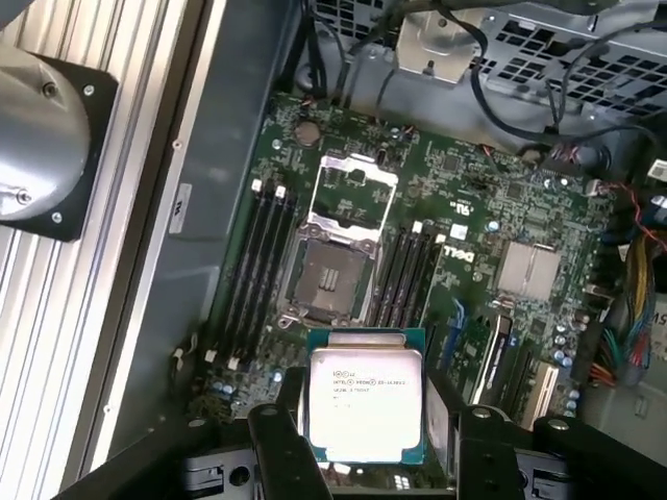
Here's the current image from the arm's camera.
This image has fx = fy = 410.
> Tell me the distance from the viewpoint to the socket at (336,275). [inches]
Looks like 13.8in.
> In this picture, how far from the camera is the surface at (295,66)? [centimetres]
Close to 36.5cm.
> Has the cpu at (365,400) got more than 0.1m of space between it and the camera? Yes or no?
yes
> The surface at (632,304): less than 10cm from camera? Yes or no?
no
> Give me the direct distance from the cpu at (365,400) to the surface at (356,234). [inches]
It comes to 7.9in.
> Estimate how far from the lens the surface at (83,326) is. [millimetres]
About 381mm.
